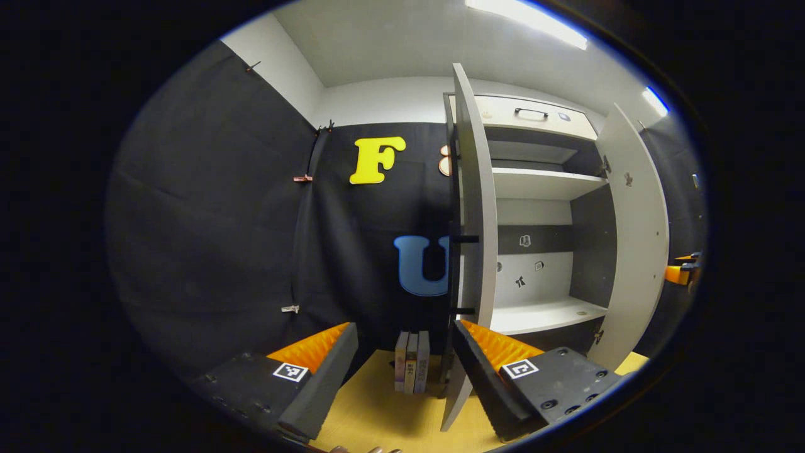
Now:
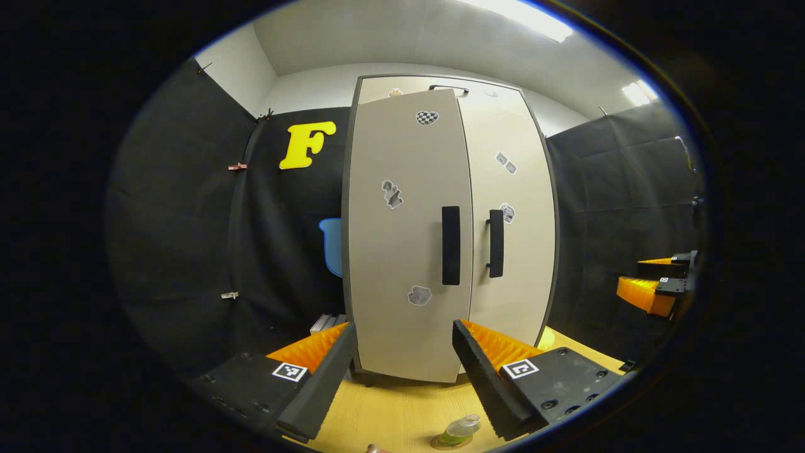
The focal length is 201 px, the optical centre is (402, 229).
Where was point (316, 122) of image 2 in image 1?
[384, 136]
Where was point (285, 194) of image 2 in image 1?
[356, 209]
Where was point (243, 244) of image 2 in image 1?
[305, 261]
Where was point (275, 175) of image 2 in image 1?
[345, 189]
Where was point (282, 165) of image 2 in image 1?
[352, 179]
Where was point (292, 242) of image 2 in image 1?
[364, 262]
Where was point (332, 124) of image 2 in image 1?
[401, 140]
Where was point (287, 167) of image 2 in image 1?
[358, 181]
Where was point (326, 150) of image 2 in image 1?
[398, 167]
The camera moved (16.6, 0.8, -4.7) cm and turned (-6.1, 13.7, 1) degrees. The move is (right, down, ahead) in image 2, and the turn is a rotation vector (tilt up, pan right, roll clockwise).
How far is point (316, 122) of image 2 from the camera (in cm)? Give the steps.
In image 1: (384, 136)
Lens distortion: too large to triangulate
Depth ≈ 96.4 cm
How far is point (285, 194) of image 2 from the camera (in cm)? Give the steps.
In image 1: (356, 209)
Lens distortion: too large to triangulate
Depth ≈ 90.5 cm
